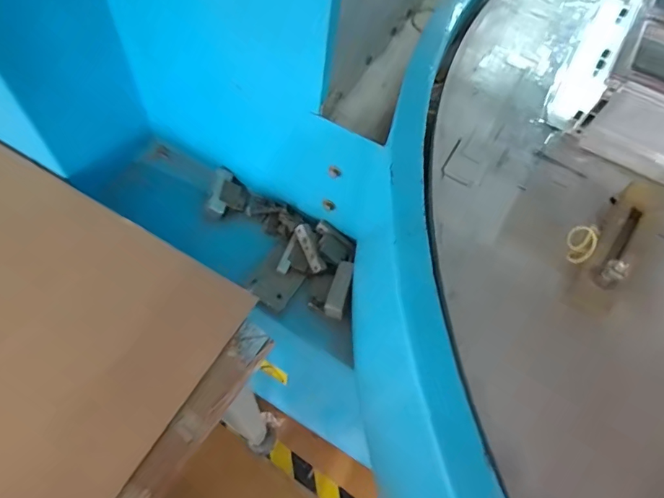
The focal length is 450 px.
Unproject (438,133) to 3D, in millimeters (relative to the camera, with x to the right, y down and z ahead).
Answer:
(98, -107, 418)

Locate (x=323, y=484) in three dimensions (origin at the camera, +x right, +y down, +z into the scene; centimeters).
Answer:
(-2.2, 56.6, 107.1)

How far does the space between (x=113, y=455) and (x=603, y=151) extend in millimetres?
700

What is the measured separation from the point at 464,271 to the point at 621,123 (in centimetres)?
20.9

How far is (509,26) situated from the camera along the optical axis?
1.671 feet

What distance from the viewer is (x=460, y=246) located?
0.361 meters

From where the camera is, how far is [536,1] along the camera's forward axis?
539mm

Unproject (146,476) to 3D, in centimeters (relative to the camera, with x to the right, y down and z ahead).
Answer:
(-16.2, 19.8, 38.0)

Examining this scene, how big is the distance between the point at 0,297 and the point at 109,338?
16.6cm

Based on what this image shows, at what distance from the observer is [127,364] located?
1.877 ft

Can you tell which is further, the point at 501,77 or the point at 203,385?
the point at 501,77

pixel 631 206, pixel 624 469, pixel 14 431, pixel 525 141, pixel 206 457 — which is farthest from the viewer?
pixel 206 457

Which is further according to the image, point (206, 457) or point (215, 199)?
point (206, 457)

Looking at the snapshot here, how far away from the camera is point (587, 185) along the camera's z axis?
406 millimetres

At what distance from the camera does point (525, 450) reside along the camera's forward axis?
0.298 m

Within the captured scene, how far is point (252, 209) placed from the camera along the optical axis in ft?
1.983

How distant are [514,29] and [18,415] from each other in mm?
712

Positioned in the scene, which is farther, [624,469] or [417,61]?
[417,61]

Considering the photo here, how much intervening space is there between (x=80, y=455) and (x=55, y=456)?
0.033 metres

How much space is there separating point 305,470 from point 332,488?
74 millimetres

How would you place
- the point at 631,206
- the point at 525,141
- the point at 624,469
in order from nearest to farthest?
1. the point at 624,469
2. the point at 631,206
3. the point at 525,141

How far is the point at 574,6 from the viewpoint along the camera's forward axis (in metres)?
0.537

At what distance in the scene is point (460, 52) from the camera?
1.568 feet
